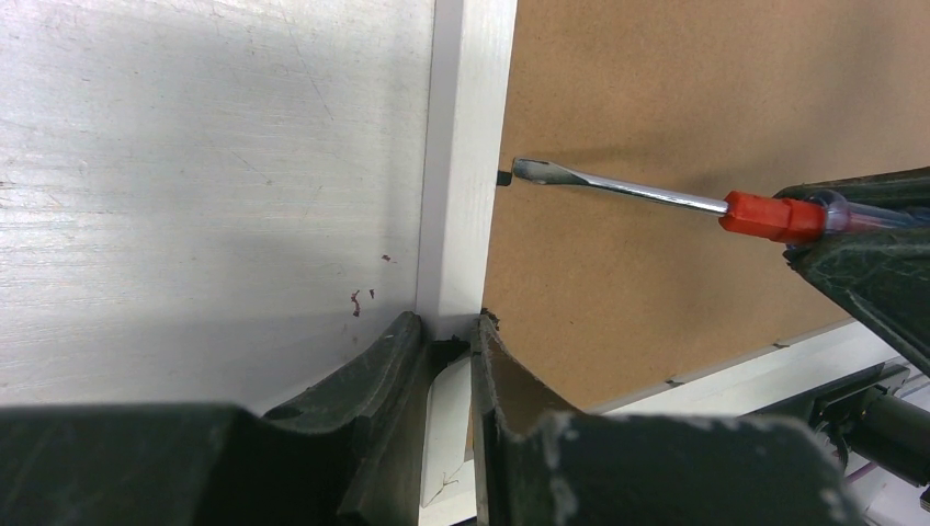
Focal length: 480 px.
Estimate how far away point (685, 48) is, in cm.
16.5
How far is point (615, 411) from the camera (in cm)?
22.4
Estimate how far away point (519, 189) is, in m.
0.151
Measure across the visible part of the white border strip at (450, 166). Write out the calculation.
Actual size ~ 2.0 cm
Edges: (425, 165), (496, 170)
Size in the image = sqrt((496 - 425)**2 + (170 - 165)**2) = 71 px
